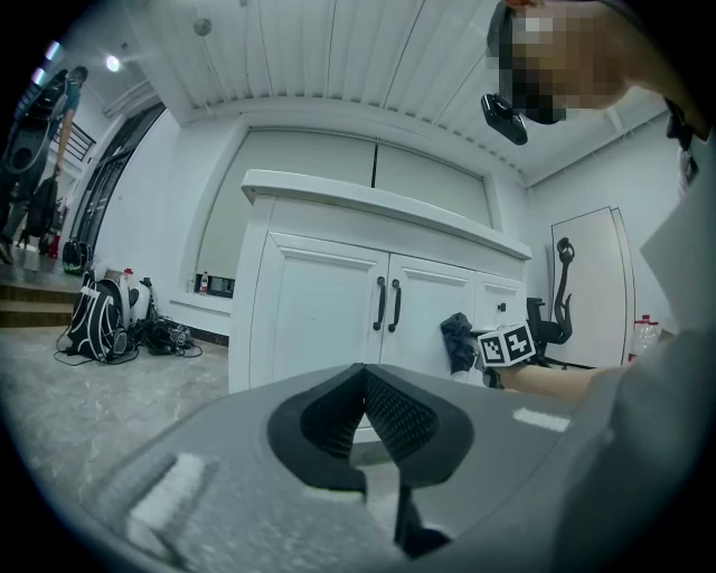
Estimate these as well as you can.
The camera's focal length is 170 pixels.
Q1. Can you tell me whether the surface at (395, 319) or the surface at (267, 317) is closer to the camera?
[A] the surface at (267, 317)
[B] the surface at (395, 319)
A1. A

Q2. Estimate depth: the surface at (305, 227).
[A] 99.9 cm
[B] 70.5 cm
[C] 49.8 cm
[D] 35.2 cm
A2. D

Q3. From the camera, how far is the surface at (388, 339)?
[A] 140.2 cm
[B] 58.1 cm
[C] 37.4 cm
[D] 90.3 cm
A3. C

Q4. Could you check which is nearer to the camera, the surface at (307, 139) or the surface at (234, 322)?
[A] the surface at (234, 322)
[B] the surface at (307, 139)
A4. A

Q5. the depth at the surface at (455, 216)?
[A] 27.4 cm
[B] 18.2 cm
[C] 12.1 cm
[D] 41.3 cm
A5. D

Q6. dist the surface at (395, 319) to the surface at (307, 139)?
[A] 635.8 cm
[B] 136.1 cm
[C] 227.5 cm
[D] 380.3 cm
A6. C

